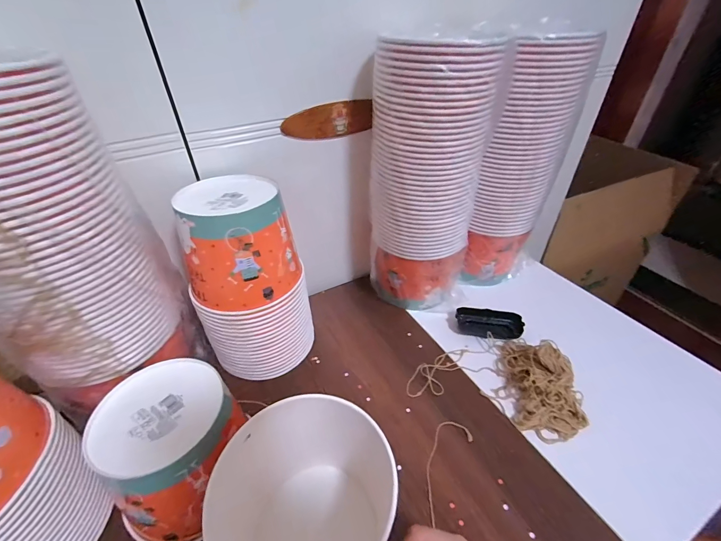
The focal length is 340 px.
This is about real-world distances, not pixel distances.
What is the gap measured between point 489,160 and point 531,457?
41.8 cm

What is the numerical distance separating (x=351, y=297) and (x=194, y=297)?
0.296 m

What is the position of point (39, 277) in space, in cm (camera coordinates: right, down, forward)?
(-27.9, 0.6, 29.3)

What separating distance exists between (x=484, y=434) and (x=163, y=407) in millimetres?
396

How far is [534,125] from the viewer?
483mm

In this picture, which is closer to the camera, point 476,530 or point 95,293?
point 95,293

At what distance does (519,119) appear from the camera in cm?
48.1

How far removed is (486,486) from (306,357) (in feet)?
1.022

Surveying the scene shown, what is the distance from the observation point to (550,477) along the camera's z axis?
1.368 ft

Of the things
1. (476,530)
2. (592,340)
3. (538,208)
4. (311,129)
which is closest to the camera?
(476,530)

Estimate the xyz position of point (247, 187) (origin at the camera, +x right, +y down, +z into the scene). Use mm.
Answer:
(-155, -113, 464)

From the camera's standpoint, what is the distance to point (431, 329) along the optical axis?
60.9 cm

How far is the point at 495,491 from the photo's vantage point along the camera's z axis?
40.4 centimetres

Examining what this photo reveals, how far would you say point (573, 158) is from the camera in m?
0.882

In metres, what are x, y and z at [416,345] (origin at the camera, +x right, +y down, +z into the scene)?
(0.095, 0.128, 0.579)

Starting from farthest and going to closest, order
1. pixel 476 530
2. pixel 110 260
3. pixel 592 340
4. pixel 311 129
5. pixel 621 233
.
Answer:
pixel 621 233 > pixel 592 340 > pixel 311 129 > pixel 476 530 > pixel 110 260

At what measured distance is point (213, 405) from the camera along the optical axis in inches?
14.00

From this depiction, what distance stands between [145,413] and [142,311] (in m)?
0.110

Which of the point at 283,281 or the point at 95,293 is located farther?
the point at 283,281

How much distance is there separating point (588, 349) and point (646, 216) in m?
0.942

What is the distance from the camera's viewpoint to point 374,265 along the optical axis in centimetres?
62.8

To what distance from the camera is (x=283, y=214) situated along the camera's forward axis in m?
0.443
